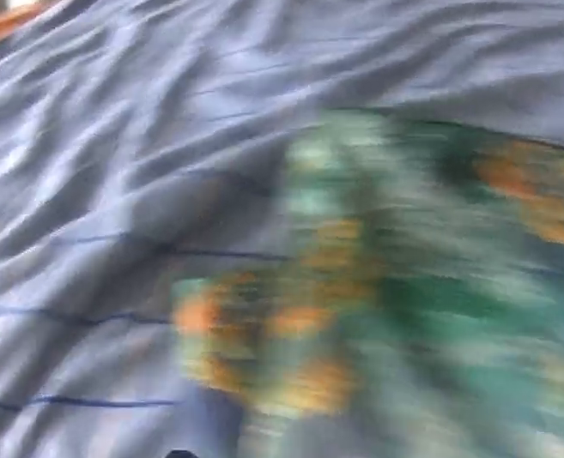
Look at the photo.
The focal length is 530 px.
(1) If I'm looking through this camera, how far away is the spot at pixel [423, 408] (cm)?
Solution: 15.7
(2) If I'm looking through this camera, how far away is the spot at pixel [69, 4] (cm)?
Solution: 93.8
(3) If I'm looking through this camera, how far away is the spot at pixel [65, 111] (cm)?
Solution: 51.5
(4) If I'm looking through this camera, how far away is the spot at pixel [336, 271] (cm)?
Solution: 20.5
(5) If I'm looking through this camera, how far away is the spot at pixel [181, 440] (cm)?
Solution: 21.3
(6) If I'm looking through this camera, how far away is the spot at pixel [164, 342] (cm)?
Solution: 25.5
